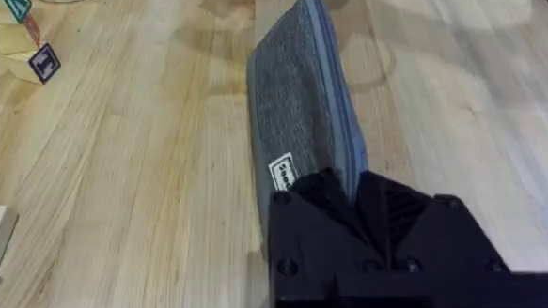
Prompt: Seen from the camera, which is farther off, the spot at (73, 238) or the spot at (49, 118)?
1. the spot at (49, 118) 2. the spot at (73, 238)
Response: 1

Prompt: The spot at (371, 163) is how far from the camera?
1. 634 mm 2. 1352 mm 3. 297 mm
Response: 3

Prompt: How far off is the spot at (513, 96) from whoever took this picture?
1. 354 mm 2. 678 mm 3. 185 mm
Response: 1

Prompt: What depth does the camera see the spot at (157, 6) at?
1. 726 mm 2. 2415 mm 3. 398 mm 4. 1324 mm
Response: 3

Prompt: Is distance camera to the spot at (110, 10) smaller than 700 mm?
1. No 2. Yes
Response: 2

